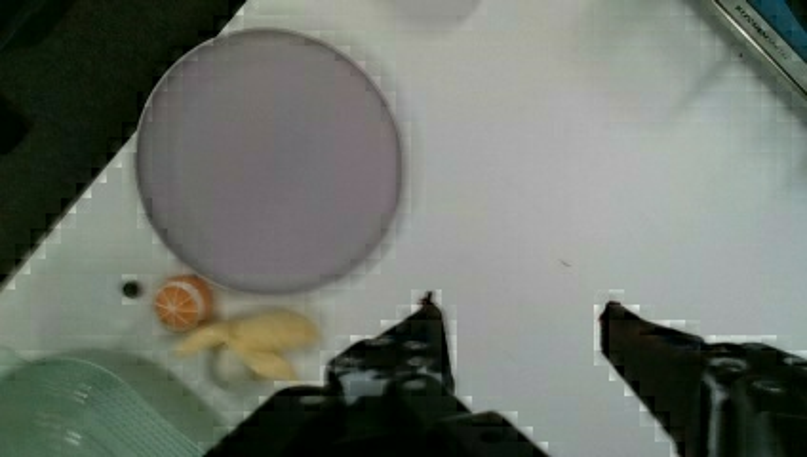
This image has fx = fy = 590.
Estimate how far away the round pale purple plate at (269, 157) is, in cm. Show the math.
True size ≈ 22.6 cm
Edges: (269, 29), (269, 292)
Size in the image = 292 − 29 = 263 px
Distance from the camera = focal length × true size / size in the image = 590 × 22.6 / 263 = 50.7 cm
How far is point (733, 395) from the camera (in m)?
0.116
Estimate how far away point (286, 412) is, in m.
0.100
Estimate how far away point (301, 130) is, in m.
0.505
